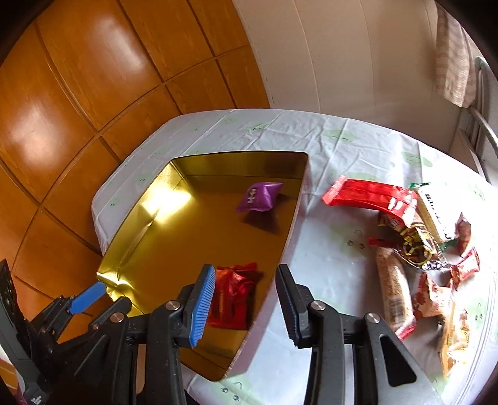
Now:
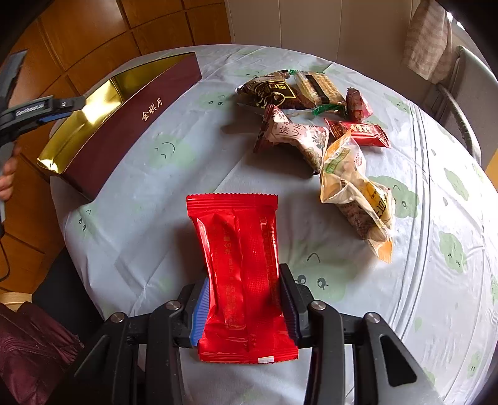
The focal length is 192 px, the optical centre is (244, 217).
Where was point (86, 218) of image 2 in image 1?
[236, 389]
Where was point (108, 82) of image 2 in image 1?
[169, 166]
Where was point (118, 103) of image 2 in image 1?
[188, 194]
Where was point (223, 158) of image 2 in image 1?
hidden
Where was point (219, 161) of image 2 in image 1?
hidden
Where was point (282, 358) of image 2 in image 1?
out of view
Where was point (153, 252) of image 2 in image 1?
out of view
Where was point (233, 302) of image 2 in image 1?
out of view
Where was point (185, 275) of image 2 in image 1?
out of view
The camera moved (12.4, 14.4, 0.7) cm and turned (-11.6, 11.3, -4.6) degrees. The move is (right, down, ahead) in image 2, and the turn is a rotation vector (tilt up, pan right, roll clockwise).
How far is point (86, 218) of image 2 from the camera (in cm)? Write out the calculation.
In image 1: (236, 389)
Lens distortion: too large to triangulate
Depth ≈ 16.0 cm
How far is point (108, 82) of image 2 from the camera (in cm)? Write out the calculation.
In image 1: (169, 166)
Lens distortion: too large to triangulate
Depth ≈ 28.2 cm
